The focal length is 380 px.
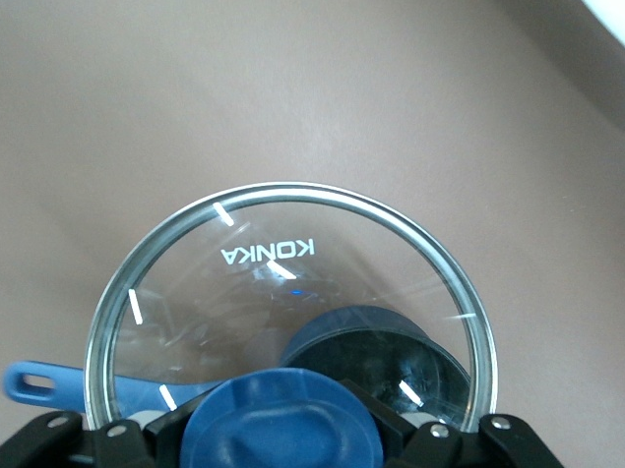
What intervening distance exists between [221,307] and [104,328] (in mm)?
49

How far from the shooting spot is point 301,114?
0.342 m

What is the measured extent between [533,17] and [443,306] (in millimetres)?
268

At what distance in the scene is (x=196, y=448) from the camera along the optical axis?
9.2cm

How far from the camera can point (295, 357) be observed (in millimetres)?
166

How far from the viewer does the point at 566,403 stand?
0.351 meters

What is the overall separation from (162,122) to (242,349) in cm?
24.3

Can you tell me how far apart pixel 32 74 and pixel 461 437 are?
1.421ft

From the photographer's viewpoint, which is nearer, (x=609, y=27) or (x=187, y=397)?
(x=187, y=397)

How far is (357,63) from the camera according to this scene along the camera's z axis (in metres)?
0.338

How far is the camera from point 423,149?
1.118 ft

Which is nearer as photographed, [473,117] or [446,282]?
[446,282]

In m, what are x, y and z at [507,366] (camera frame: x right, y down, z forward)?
(0.182, 0.124, 0.351)

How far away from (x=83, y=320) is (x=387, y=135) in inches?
13.13

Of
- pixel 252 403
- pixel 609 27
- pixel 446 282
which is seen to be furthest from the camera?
pixel 609 27

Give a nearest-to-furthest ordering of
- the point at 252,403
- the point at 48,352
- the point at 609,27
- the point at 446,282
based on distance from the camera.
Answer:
1. the point at 252,403
2. the point at 446,282
3. the point at 609,27
4. the point at 48,352

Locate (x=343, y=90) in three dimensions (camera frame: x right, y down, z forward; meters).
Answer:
(0.027, -0.127, 0.340)

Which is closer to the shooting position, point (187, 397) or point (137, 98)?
point (187, 397)

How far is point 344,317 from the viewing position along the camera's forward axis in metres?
0.169

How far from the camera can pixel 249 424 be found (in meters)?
0.108

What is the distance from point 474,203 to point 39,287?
1.359 feet

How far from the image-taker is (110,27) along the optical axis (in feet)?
1.125

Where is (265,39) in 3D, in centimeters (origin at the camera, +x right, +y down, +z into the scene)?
(-4.2, -17.3, 33.9)
